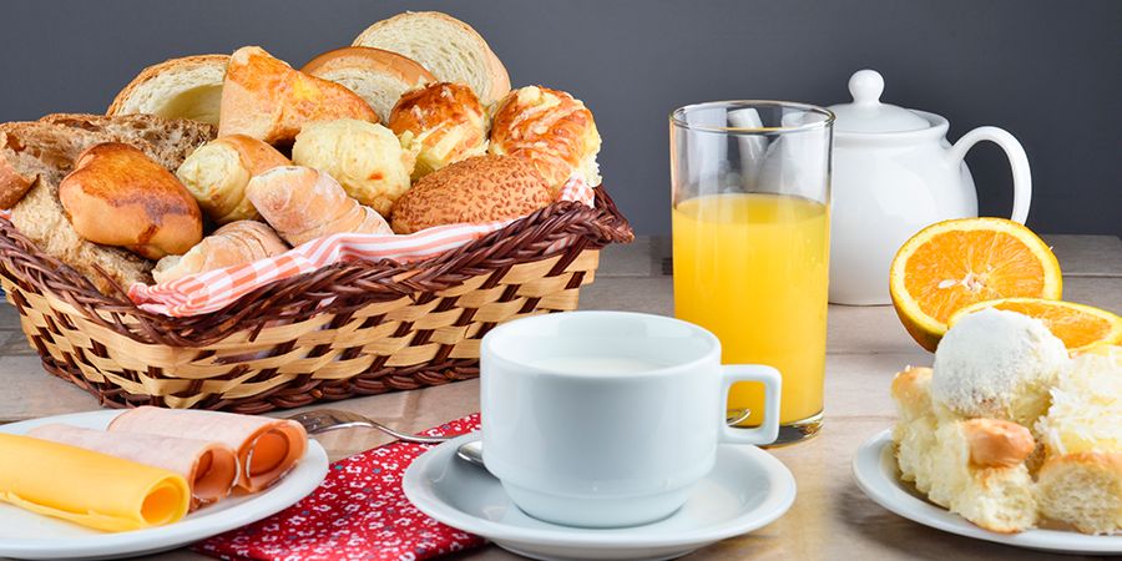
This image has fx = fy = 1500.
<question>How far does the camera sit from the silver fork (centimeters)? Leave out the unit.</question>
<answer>60.4</answer>
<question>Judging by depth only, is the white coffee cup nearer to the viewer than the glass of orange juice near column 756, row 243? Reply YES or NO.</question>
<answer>YES</answer>
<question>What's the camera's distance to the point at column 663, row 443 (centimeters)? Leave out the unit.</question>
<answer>50.3</answer>
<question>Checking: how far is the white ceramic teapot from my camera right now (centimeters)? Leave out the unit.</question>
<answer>83.3</answer>
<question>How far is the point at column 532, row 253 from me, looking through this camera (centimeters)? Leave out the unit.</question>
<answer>70.3</answer>
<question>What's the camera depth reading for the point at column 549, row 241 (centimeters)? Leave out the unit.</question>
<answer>70.6</answer>
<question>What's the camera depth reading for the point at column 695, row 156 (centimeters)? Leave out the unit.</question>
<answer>60.7</answer>
